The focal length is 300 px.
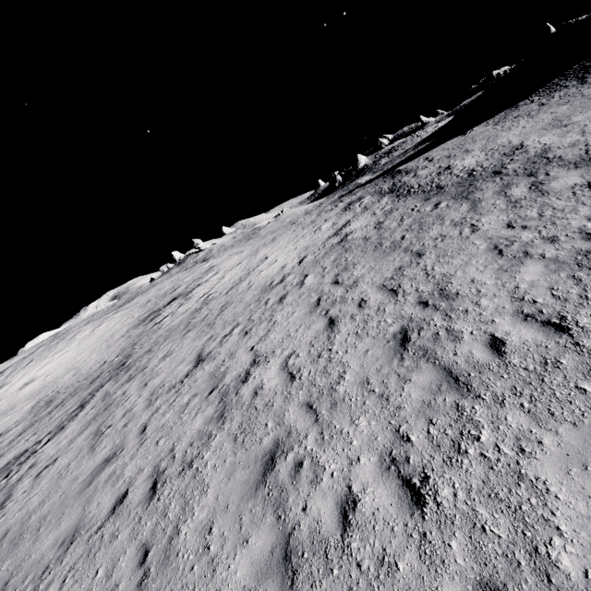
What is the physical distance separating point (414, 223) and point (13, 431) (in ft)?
69.0

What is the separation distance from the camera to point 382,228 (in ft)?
47.2

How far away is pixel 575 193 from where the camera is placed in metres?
9.05

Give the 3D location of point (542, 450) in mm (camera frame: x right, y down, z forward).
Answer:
(3429, 2147, 4102)

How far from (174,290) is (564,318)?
83.5ft

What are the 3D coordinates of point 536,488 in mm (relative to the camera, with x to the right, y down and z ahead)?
(3096, 2481, 3789)

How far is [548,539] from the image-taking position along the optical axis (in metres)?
3.38

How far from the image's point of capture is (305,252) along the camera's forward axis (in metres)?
17.3

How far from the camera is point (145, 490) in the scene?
700 centimetres

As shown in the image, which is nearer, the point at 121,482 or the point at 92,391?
the point at 121,482

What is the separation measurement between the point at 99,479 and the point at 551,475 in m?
10.1

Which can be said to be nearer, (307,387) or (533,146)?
(307,387)

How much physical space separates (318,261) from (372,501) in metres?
11.3

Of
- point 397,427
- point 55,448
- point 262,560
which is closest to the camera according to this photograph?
point 262,560

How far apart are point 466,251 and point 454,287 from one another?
1.93 m

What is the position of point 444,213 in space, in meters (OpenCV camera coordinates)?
(6.24, -3.42, 12.36)

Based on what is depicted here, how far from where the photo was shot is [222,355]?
11.0 meters

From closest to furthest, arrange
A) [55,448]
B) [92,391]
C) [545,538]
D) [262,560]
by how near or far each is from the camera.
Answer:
1. [545,538]
2. [262,560]
3. [55,448]
4. [92,391]

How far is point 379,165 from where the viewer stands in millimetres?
49562

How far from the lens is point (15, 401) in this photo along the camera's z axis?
1703cm

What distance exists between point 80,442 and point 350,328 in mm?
10255

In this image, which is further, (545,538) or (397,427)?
(397,427)

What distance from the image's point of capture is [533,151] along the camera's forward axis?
44.2 feet
